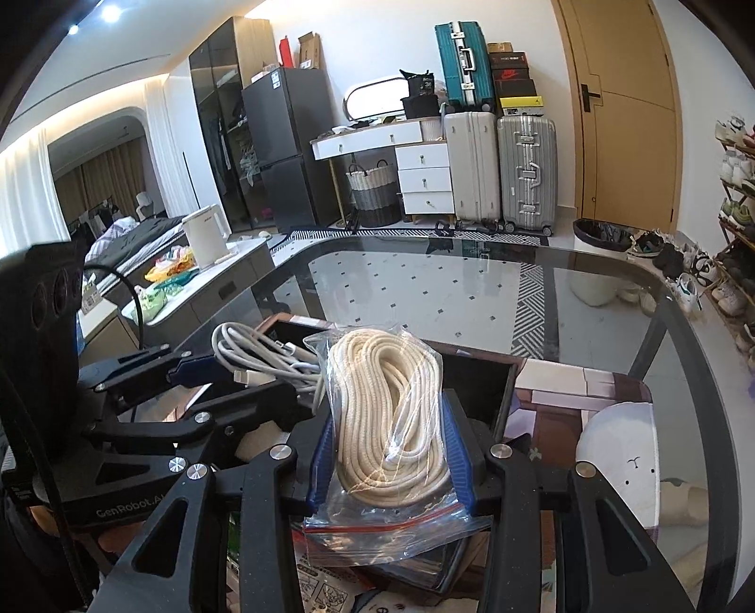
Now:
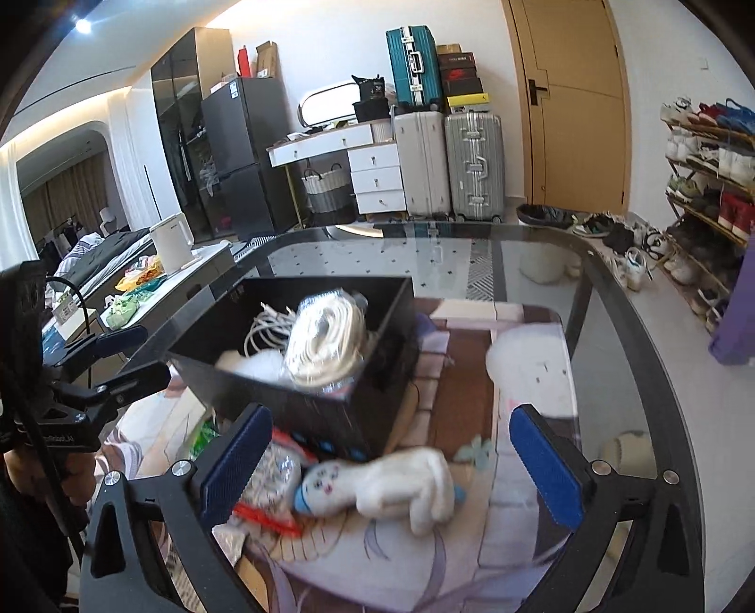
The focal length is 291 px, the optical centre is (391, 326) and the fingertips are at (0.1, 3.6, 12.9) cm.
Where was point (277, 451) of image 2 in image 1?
[325, 579]
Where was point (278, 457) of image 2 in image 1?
[327, 586]
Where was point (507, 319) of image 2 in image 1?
[598, 395]
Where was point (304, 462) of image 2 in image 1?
[358, 592]
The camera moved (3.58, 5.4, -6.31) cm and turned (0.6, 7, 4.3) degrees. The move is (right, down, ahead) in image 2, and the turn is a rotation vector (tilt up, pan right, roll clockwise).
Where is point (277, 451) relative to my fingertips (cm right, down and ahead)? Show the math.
Same point in image 1: (325, 579)
Lens distortion: too large to triangulate
Depth by eye ≈ 16.2 cm
Right of the camera ≈ -7.3 cm
Down from the camera ≈ 8.0 cm
From the fingertips = (right, down, depth) - fingertips = (-7.3, 8.0, 16.2) - (0.1, 3.6, 12.9) = (-7.4, 4.4, 3.3) cm
Between the fingers? no
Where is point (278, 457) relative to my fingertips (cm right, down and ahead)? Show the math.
Same point in image 1: (327, 586)
Lens distortion: too large to triangulate
Depth by eye ≈ 15.8 cm
Right of the camera ≈ -7.1 cm
Down from the camera ≈ 8.2 cm
From the fingertips = (right, down, depth) - fingertips = (-7.1, 8.2, 15.8) - (0.1, 3.6, 12.9) = (-7.2, 4.6, 2.9) cm
Between the fingers? no
